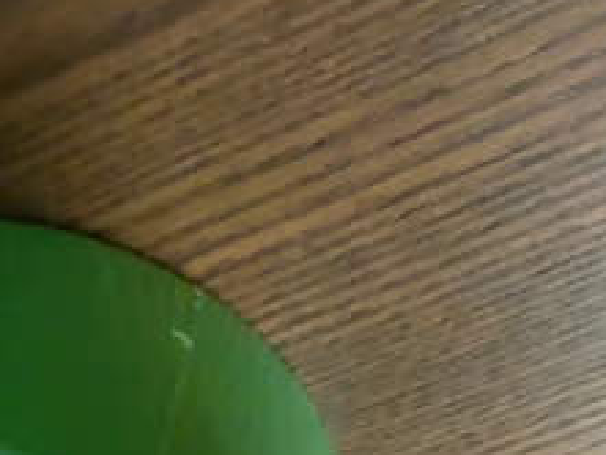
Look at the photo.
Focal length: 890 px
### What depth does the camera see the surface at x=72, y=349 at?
Approximately 77 millimetres.

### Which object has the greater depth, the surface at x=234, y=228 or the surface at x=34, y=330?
The farther one is the surface at x=234, y=228.

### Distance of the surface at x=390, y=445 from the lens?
Estimated at 114 millimetres.

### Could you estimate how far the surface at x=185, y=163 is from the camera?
That's 106 millimetres.

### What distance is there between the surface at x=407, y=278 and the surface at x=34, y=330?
~47 millimetres

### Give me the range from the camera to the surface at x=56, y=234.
Roughly 106 millimetres.

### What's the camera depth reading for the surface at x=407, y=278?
Depth: 108 millimetres.

